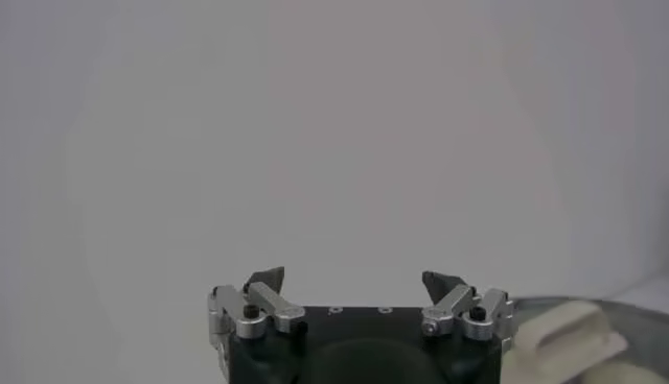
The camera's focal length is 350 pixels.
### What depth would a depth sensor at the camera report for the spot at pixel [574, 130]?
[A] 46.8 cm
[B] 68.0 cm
B

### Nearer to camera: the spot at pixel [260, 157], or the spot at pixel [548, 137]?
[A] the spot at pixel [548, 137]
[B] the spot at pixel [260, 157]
B

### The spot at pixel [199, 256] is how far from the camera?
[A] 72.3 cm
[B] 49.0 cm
B

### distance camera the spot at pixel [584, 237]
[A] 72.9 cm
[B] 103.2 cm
A

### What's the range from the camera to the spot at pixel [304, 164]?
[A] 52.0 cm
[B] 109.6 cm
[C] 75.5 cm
A

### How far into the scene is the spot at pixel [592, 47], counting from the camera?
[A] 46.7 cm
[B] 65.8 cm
B

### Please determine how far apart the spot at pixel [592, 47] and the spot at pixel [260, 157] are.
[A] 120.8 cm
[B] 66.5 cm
B

